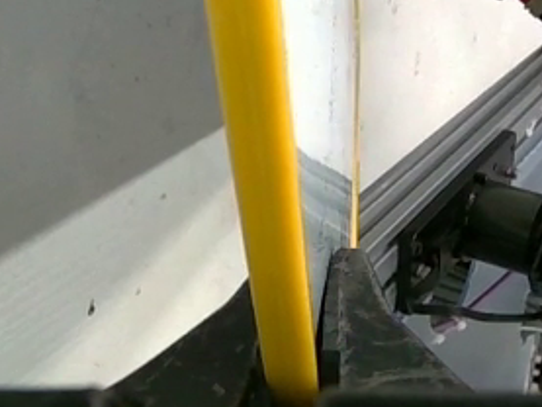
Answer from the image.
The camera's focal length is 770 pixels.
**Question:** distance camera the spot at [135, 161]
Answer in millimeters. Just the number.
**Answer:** 283

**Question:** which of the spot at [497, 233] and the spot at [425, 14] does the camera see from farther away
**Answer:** spot at [497, 233]

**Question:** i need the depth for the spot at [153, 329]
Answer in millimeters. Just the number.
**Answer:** 318

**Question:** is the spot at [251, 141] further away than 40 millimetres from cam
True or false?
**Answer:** true

